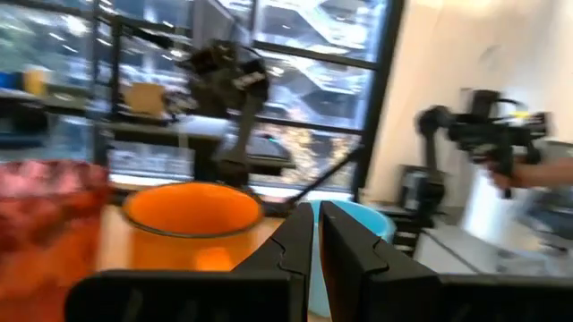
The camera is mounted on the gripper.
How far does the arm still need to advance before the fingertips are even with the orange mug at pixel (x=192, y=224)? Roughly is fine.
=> Approximately 14 cm
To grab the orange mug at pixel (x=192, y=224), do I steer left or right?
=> Left
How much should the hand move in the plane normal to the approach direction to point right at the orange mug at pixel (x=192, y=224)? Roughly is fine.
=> 10 cm to the left; 9 cm down
